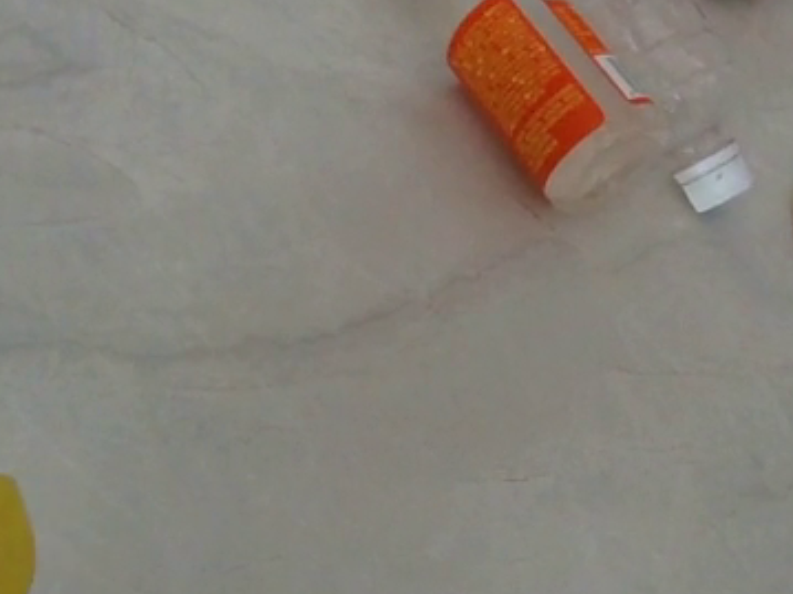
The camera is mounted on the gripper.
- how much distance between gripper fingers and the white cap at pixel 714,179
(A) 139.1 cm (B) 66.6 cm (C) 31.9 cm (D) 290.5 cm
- (C)
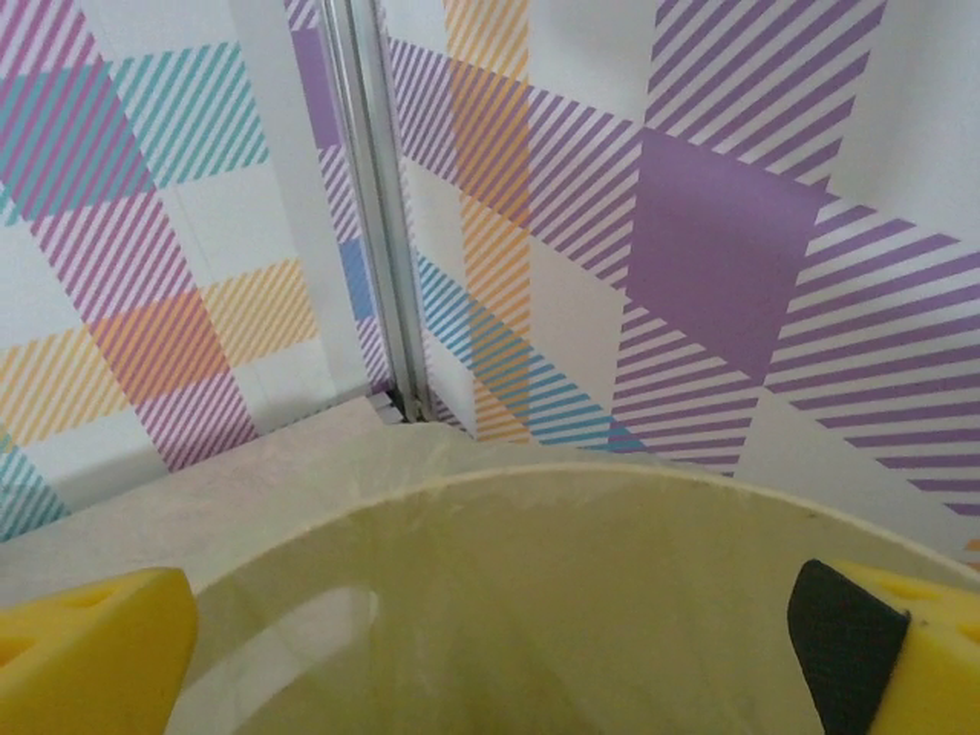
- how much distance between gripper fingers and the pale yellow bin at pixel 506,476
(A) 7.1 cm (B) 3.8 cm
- (A)
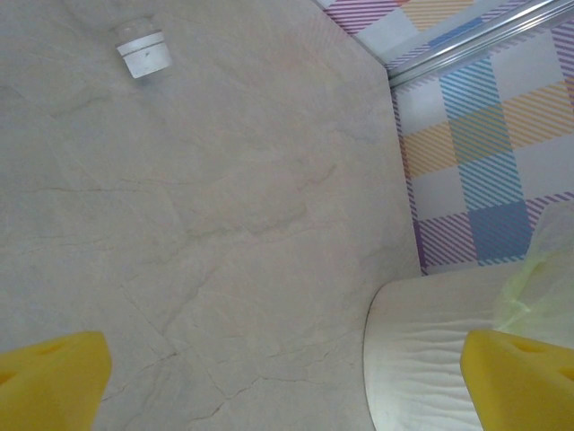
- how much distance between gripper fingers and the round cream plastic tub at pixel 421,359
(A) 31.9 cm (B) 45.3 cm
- (A)
